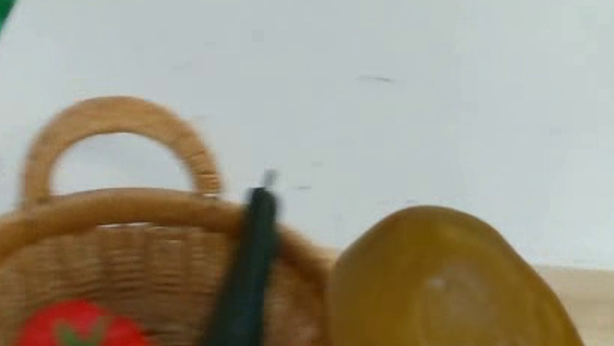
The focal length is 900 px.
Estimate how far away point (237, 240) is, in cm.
45.7
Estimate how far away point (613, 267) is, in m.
0.572
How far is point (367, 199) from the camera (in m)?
0.609
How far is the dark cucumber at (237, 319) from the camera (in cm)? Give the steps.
Actual size ~ 2.5 cm
Endpoints: (211, 316), (262, 323)
Size in pixels = sqrt((262 - 211)**2 + (323 - 316)**2) = 51 px
Depth = focal length * actual size / size in pixels = 900 * 2.5 / 51 = 44.1 cm
